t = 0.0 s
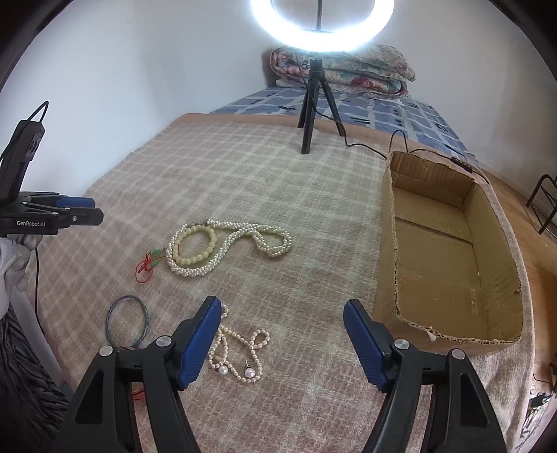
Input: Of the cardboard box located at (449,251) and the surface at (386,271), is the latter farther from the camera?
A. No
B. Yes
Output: A. No
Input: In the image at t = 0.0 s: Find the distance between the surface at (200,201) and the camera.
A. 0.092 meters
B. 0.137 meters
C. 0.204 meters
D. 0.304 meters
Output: D. 0.304 meters
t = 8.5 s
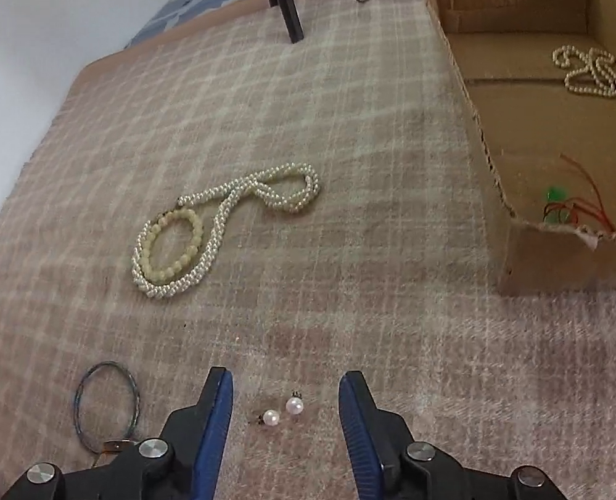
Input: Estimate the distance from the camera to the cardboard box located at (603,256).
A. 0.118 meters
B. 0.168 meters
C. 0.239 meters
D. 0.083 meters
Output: A. 0.118 meters
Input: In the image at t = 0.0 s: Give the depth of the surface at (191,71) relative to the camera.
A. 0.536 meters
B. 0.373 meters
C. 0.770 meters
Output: A. 0.536 meters
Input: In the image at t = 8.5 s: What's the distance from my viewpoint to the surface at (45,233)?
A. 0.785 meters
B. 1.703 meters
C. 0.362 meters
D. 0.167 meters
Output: C. 0.362 meters
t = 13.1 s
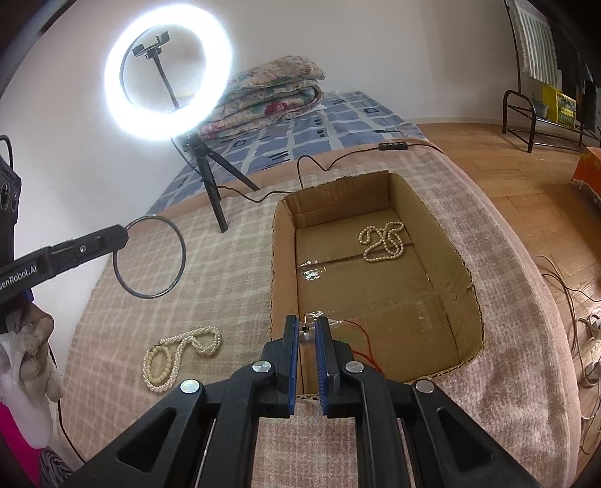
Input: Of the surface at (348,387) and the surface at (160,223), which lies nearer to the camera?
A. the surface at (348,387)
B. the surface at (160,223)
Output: A. the surface at (348,387)
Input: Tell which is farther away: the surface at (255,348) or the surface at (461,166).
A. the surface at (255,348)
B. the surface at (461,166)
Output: B. the surface at (461,166)
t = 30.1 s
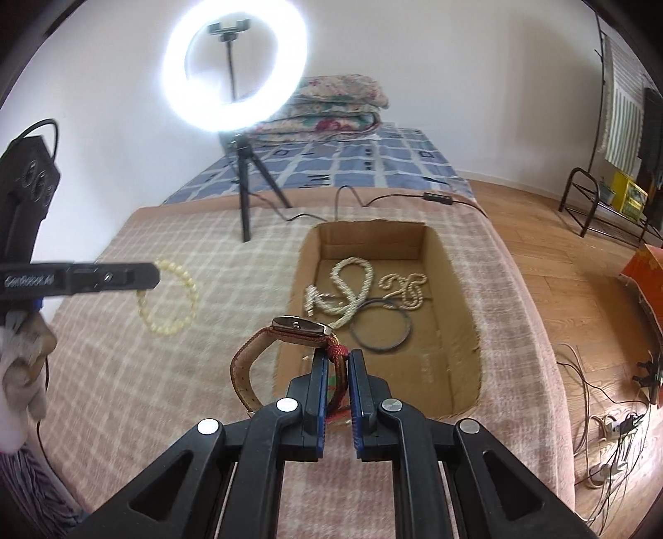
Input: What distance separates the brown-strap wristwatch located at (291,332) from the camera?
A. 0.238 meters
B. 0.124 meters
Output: B. 0.124 meters
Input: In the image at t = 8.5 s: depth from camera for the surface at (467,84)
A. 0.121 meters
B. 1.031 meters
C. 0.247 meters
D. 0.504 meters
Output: C. 0.247 meters
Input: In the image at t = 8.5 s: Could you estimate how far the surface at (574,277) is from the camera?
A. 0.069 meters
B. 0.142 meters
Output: B. 0.142 meters
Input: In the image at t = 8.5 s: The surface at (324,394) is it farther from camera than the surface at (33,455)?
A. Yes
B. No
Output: B. No
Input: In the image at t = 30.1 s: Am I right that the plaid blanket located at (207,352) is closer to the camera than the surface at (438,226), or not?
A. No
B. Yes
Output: B. Yes
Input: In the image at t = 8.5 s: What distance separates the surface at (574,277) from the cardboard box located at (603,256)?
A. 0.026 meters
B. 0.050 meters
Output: A. 0.026 meters
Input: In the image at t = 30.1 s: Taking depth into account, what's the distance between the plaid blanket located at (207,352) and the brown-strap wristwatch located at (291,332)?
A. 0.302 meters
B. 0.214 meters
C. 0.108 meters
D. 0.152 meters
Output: B. 0.214 meters
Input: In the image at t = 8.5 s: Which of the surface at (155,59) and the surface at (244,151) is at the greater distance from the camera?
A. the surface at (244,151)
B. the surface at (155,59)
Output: B. the surface at (155,59)
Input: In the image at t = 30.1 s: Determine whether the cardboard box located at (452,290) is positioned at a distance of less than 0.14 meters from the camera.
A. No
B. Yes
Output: A. No
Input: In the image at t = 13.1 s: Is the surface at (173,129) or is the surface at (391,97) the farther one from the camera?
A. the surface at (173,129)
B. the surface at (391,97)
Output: B. the surface at (391,97)
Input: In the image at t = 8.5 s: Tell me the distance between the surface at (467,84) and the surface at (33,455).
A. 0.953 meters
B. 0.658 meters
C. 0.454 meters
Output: C. 0.454 meters
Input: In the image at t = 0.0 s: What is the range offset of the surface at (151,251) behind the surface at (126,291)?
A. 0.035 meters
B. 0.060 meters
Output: A. 0.035 meters
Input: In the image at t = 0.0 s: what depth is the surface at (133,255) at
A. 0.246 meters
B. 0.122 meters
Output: A. 0.246 meters
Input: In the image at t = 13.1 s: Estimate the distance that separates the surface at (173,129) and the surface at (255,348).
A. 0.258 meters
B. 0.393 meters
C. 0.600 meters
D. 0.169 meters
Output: B. 0.393 meters
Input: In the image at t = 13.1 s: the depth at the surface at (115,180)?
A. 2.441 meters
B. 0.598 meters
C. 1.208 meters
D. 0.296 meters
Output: B. 0.598 meters
